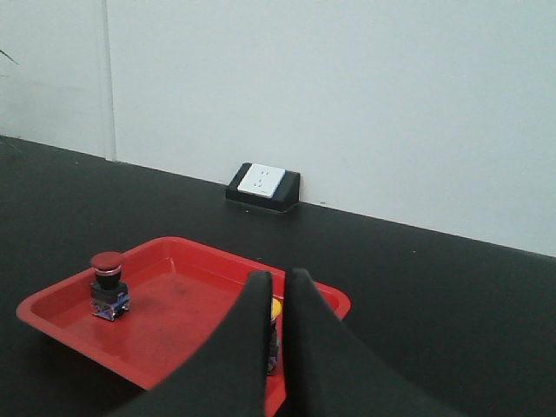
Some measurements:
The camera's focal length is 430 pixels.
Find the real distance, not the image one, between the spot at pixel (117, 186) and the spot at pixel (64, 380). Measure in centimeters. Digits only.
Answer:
63.5
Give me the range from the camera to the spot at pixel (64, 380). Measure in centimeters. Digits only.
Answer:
43.6
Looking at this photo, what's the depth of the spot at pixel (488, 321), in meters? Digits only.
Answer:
0.586
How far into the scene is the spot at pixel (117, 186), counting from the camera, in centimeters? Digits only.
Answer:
101.4
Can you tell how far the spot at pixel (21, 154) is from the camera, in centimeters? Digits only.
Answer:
121.7
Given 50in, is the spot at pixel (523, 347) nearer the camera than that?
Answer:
yes
